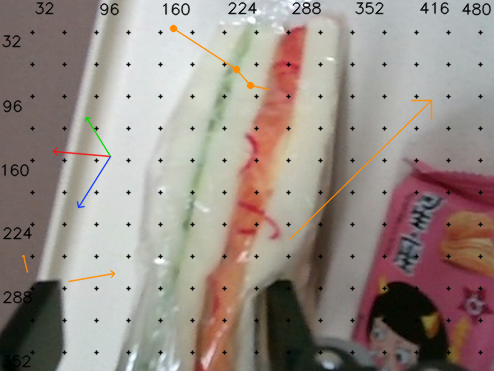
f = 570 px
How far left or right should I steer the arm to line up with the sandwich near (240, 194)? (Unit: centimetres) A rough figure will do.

right by 2 centimetres

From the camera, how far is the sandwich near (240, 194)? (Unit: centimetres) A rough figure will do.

approx. 16 centimetres

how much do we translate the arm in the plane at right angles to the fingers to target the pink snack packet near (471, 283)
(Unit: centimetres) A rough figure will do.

right by 9 centimetres / up by 0 centimetres

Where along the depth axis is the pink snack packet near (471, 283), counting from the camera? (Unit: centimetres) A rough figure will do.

approx. 16 centimetres

